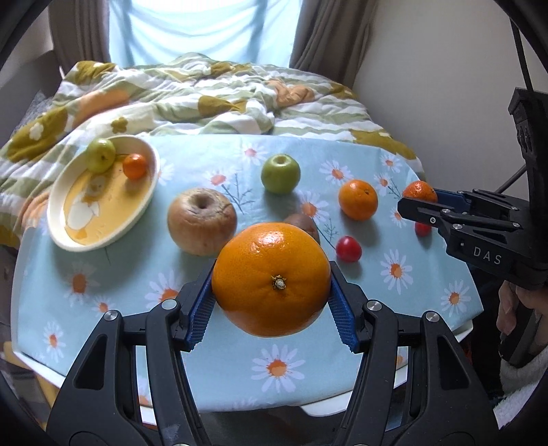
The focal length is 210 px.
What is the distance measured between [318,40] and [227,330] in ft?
4.85

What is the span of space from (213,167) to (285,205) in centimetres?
12.0

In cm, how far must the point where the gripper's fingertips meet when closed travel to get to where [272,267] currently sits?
5.1

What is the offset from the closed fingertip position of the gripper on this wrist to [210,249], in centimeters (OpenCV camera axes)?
(-5.9, 0.3, 6.2)

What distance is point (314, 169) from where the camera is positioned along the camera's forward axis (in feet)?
1.10

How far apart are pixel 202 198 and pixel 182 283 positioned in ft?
0.31

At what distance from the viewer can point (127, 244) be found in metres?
0.21

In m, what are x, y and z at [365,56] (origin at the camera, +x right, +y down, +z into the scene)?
(0.594, -0.971, 0.984)

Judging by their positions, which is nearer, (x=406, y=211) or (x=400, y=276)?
(x=406, y=211)

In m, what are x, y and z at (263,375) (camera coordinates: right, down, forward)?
(-0.009, 0.164, 0.161)

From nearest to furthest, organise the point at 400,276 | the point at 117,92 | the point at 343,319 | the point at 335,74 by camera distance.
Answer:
the point at 343,319, the point at 400,276, the point at 117,92, the point at 335,74

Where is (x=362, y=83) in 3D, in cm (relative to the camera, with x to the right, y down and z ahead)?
(57.5, -80.8, 108.6)

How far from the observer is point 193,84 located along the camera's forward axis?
0.83 m

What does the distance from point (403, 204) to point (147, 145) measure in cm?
32.2

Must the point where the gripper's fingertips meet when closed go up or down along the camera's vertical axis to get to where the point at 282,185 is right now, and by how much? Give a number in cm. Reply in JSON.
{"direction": "up", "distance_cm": 6.6}

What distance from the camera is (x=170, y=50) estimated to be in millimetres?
1010

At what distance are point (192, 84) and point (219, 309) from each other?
0.99 meters

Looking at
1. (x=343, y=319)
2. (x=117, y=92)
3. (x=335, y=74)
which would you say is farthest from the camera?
(x=335, y=74)

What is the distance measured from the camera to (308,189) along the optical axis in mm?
308

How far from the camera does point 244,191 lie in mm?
285

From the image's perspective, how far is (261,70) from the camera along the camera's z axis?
3.106 feet

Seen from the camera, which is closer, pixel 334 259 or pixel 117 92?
pixel 334 259

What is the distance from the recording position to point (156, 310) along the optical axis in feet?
0.22

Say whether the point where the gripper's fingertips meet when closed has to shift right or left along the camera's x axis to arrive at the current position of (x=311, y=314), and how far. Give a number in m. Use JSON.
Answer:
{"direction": "right", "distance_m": 0.017}

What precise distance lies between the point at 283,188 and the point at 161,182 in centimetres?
17.3

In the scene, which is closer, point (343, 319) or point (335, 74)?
point (343, 319)

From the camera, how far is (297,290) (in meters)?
0.08
